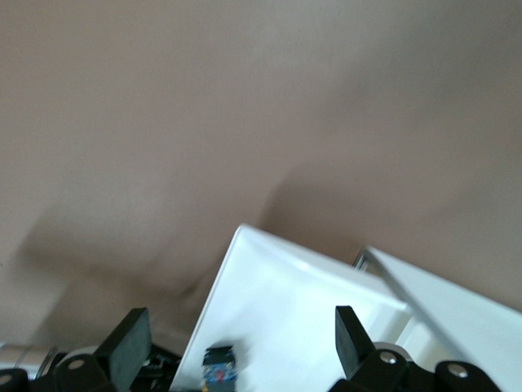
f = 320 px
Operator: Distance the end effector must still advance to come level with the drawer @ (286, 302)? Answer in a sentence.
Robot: To be level with the drawer @ (286, 302), the gripper must still advance 8.1 in.
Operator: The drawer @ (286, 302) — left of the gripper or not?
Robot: no
